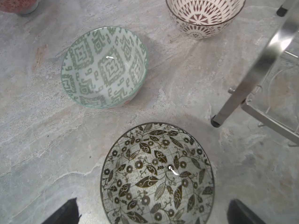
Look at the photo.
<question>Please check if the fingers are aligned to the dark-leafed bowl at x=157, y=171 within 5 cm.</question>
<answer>no</answer>
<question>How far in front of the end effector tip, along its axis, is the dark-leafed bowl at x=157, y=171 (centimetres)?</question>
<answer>10.1</answer>
